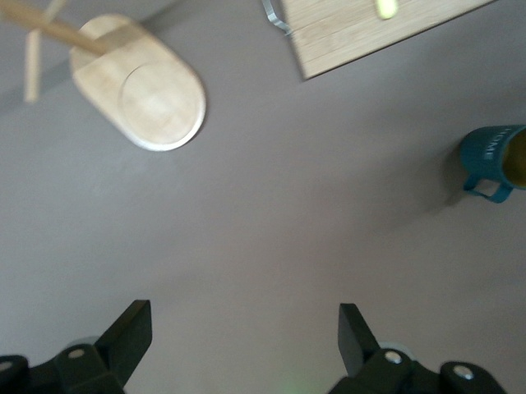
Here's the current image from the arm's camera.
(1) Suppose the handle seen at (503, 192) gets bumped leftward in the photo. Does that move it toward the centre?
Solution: yes
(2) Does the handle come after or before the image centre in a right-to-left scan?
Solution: before
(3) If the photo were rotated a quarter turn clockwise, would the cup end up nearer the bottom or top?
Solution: bottom
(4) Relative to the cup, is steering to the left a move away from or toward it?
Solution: away from
